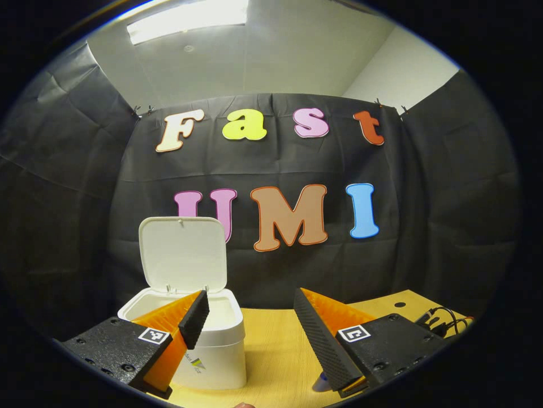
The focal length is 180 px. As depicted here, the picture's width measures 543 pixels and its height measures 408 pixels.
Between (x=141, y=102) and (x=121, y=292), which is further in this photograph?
(x=141, y=102)

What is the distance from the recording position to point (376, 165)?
783 millimetres

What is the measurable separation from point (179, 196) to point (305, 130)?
74.6 cm

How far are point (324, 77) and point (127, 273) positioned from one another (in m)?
2.625

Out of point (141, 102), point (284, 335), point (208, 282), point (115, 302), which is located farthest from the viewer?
point (141, 102)

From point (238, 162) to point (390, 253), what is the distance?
0.892 m

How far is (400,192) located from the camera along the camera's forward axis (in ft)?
2.403

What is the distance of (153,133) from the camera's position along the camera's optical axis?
2.753ft

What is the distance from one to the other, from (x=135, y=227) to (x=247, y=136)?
0.795 metres

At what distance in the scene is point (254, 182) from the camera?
81.0 cm

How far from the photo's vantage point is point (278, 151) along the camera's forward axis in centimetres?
84.2

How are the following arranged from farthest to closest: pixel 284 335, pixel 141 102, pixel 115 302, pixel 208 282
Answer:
pixel 141 102, pixel 115 302, pixel 284 335, pixel 208 282

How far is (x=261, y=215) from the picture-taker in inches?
30.69

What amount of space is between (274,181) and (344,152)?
389mm

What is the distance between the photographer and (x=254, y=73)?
1.496m

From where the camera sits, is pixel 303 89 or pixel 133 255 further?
pixel 303 89

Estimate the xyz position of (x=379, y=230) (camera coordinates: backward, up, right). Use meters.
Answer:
(-0.730, -0.140, 0.513)

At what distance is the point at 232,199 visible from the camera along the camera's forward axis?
2.600ft

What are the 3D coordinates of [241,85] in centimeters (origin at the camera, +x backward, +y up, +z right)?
(-168.5, 161.3, -30.4)

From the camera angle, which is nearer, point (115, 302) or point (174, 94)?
point (115, 302)

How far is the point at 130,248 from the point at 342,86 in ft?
8.645

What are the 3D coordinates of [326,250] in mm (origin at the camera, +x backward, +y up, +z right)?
(-759, -233, 250)

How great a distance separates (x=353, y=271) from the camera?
71.7 centimetres
